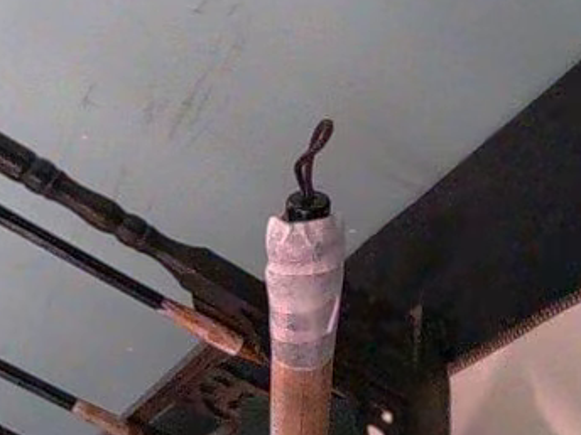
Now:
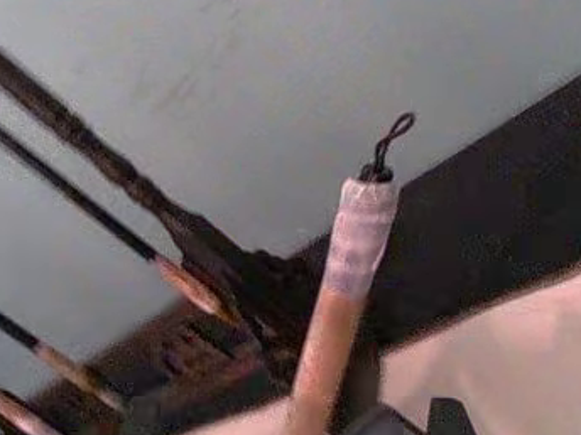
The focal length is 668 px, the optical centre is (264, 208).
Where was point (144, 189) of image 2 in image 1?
[134, 231]
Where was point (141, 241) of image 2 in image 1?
[144, 288]
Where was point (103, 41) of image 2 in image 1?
[104, 63]
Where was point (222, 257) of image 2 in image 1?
[234, 292]
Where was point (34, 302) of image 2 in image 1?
[98, 337]
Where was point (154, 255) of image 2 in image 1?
[161, 301]
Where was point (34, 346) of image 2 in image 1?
[71, 406]
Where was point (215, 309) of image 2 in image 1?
[238, 350]
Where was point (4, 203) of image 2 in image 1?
hidden
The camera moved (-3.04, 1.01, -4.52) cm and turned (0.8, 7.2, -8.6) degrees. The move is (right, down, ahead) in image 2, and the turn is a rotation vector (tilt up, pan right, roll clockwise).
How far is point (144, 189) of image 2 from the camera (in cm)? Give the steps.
In image 1: (134, 231)
Lens distortion: small
Without the rotation = (134, 231) rotated by (-0.8, -7.2, 8.6) degrees = (42, 214)
Disparity in x = 42 − 144 = -102 px
Pixels from centre = 42 − 264 = -222 px
Depth = (focal length × move right − pixels from centre × move ahead) ÷ disparity = (668 × (-3.04) − (-222) × (-4.52)) ÷ (-102) = (-2030.72 − 1003.44) ÷ (-102) = -3034.16 ÷ (-102) = 29.7 cm
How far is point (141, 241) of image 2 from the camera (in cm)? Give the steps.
In image 1: (144, 288)
Lens distortion: small
Without the rotation = (144, 288) rotated by (-0.8, -7.2, 8.6) degrees = (43, 274)
Disparity in x = 43 − 141 = -98 px
Pixels from centre = 43 − 264 = -221 px
Depth = (focal length × move right − pixels from centre × move ahead) ÷ disparity = (668 × (-3.04) − (-221) × (-4.52)) ÷ (-98) = (-2030.72 − 998.92) ÷ (-98) = -3029.64 ÷ (-98) = 30.9 cm
